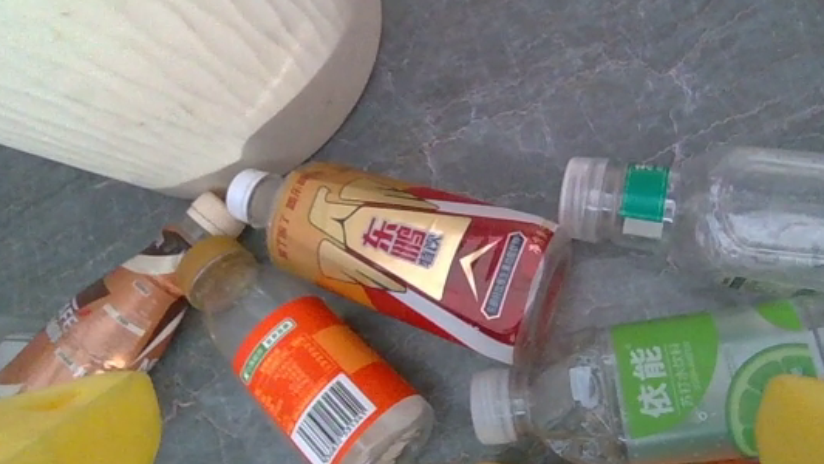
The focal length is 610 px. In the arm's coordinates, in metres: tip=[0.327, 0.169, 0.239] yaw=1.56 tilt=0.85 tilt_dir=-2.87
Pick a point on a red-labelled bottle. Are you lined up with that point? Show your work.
Red-labelled bottle: pixel (404, 257)
Going straight down, the gripper lands at: (579, 398)
Error right in the image ≈ -0.072 m
Error up in the image ≈ 0.059 m
Image right, in the arm's axes = (cos(yaw), sin(yaw)) = (cos(1.56), sin(1.56)) = (0.011, 1.000)
Image up, in the arm's axes = (-sin(yaw), cos(yaw)) = (-1.000, 0.011)
Move = error right × image right + error up × image up = -0.072 × (0.011, 1.000) + 0.059 × (-1.000, 0.011) = (-0.060, -0.071) m
Goal = tip + move = (0.327, 0.169) + (-0.060, -0.071) = (0.267, 0.098) m
Length of the move = √((-0.060)² + (-0.071)²) = 0.093 m
Lined up (within 0.02 m)? 0.093 ≥ 0.02, so no
